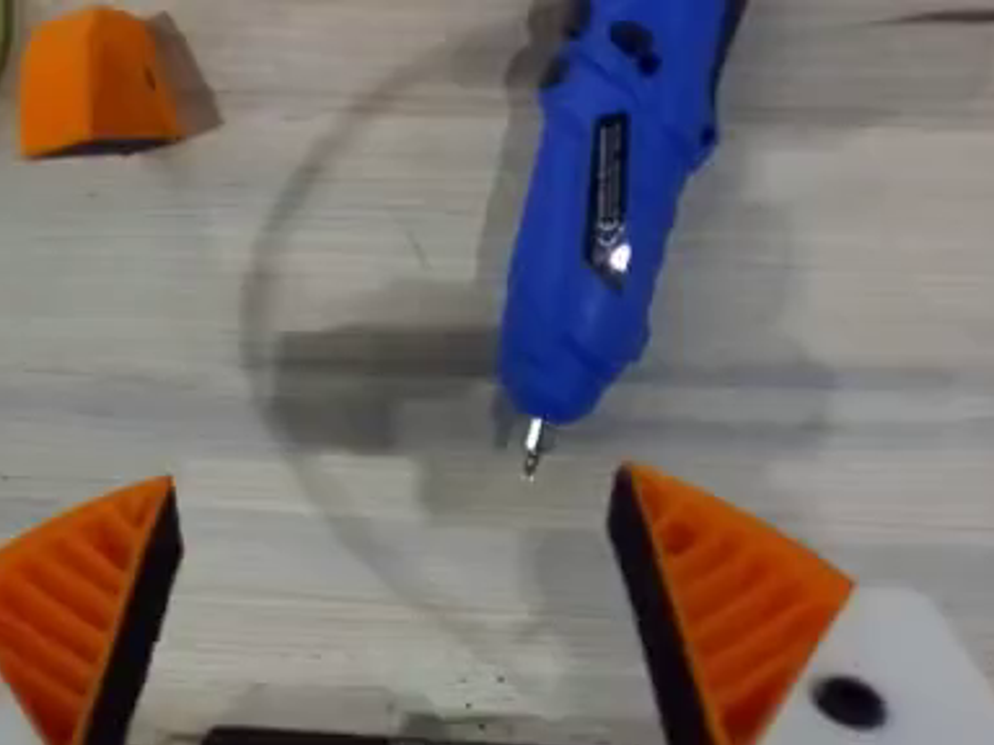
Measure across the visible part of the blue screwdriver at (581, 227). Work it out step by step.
Physical size ≈ 4.3 cm
Endpoints: (521, 215), (663, 245)
Apparent size = √((663 - 521)² + (245 - 215)²) = 145 px
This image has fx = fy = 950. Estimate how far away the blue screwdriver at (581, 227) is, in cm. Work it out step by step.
Distance = focal length · physical size / apparent size = 950 · 4.3 / 145 = 28.2 cm
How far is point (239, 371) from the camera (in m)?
0.35
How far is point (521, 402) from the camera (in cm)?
30.5
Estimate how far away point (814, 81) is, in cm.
30.2
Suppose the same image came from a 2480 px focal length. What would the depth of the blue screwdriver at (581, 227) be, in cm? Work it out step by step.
Distance = focal length · physical size / apparent size = 2480 · 4.3 / 145 = 73.5 cm
